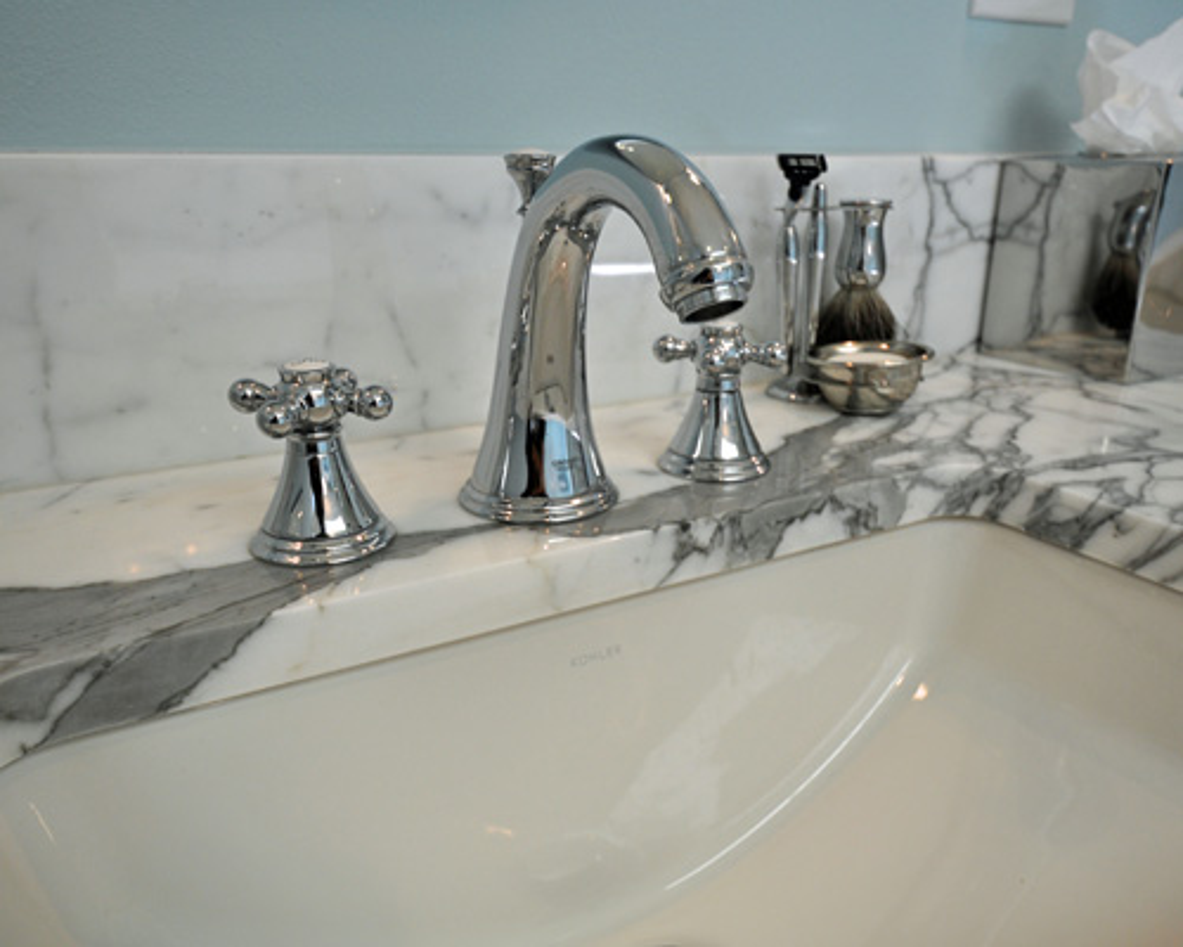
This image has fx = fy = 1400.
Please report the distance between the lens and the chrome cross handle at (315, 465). The distance between the lens and the chrome cross handle at (315, 465) is 0.619 m.
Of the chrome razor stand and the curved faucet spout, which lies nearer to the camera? Between the chrome razor stand and the curved faucet spout, the one more in the foreground is the curved faucet spout.
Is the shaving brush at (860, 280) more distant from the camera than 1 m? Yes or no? No
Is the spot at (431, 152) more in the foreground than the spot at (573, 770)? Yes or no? No
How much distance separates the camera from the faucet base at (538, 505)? From the lens, the faucet base at (538, 505) is about 0.659 m away.
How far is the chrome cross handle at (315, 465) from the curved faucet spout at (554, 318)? The chrome cross handle at (315, 465) and the curved faucet spout at (554, 318) sit about 0.129 m from each other.
